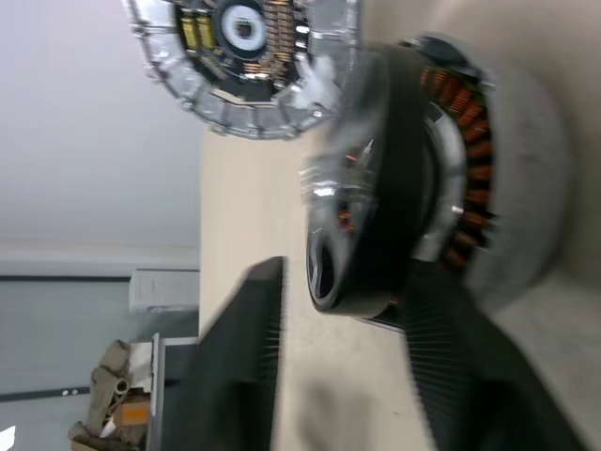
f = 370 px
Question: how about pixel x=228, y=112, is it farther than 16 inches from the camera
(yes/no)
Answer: no

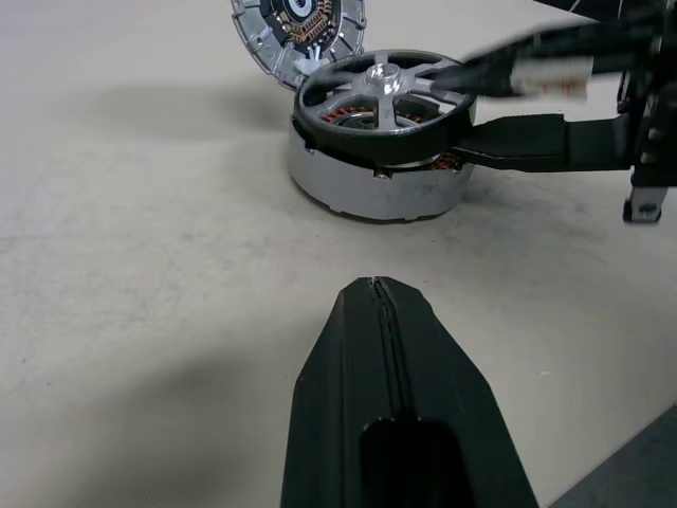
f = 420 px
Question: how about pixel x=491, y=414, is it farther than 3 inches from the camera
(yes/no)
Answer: no

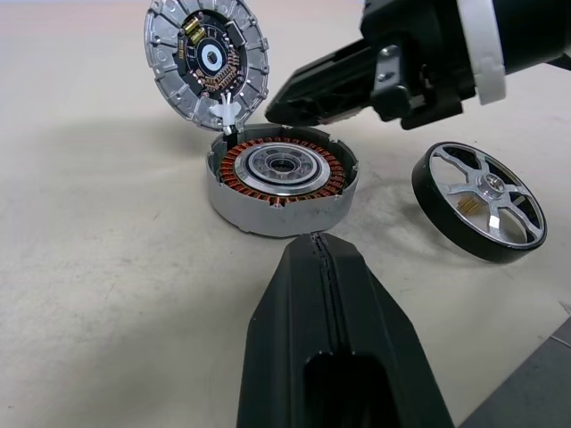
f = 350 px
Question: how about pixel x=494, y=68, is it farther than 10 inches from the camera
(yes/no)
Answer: no

